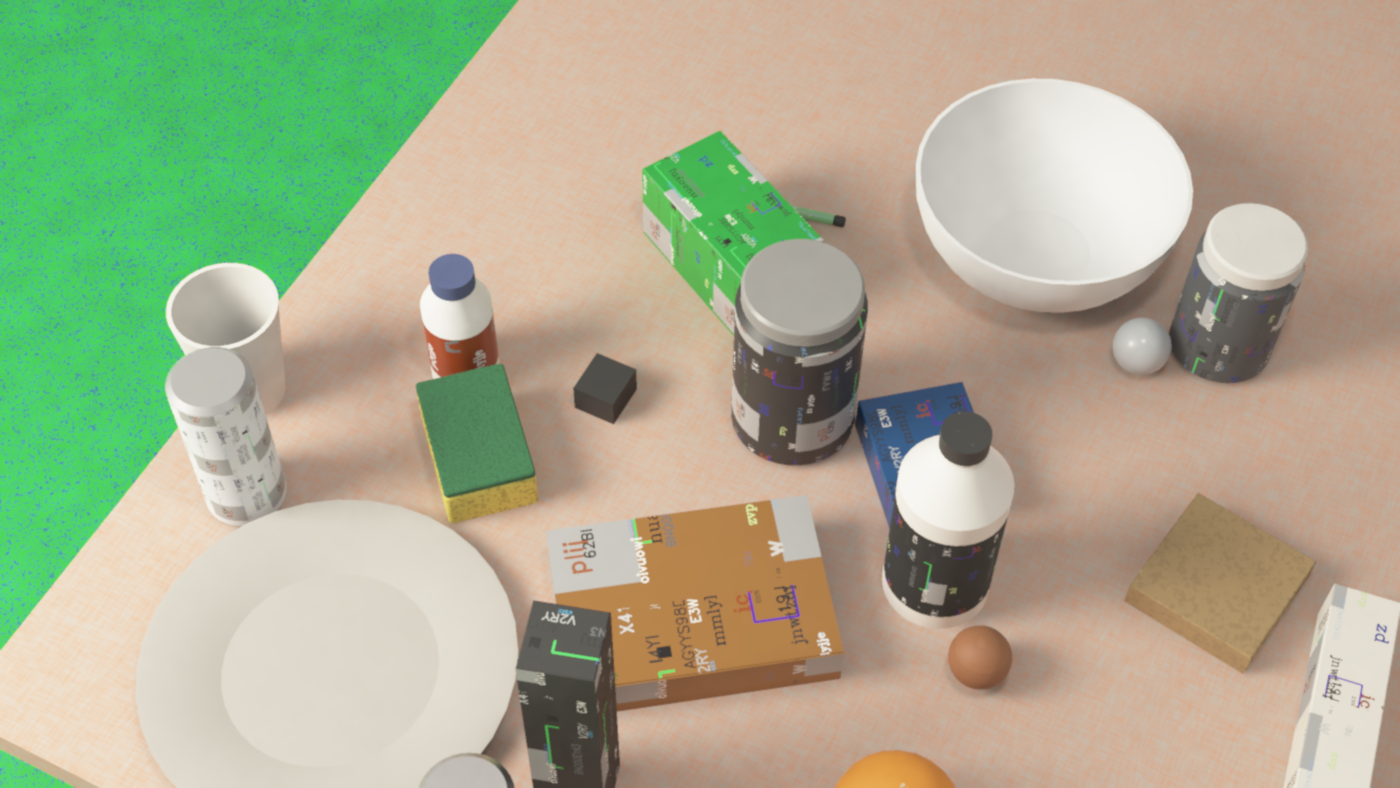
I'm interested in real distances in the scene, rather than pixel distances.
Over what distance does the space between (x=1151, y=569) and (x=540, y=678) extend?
43.8 cm

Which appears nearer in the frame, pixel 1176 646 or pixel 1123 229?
pixel 1176 646

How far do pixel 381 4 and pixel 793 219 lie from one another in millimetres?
1427

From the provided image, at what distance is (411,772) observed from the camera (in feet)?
3.84

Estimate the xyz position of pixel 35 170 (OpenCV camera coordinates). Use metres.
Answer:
(-0.836, -0.281, 2.445)

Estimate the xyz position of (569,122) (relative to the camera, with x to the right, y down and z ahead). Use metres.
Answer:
(-0.101, -0.209, 1.499)

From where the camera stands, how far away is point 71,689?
121.3cm

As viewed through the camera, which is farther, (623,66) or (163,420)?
(163,420)

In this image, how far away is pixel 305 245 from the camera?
2.38 meters

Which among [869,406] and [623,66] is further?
[623,66]

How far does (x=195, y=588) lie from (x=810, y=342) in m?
0.42

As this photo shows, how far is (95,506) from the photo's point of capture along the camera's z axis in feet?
7.07

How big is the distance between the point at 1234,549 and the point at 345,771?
579mm

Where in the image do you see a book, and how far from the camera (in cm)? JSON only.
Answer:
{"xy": [705, 599], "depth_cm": 121.5}

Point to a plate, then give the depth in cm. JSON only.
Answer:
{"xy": [326, 653], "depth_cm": 122.5}

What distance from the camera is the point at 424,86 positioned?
8.319 ft

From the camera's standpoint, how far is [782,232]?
1.34 m

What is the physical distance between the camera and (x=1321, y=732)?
115.8 cm

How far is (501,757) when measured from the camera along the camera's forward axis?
3.899 ft
